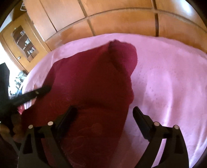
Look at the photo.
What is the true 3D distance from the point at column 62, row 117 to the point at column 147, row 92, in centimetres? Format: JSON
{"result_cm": 14.9}
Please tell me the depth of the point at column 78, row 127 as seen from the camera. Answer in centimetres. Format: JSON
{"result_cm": 9.0}
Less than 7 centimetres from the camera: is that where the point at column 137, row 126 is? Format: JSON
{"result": false}
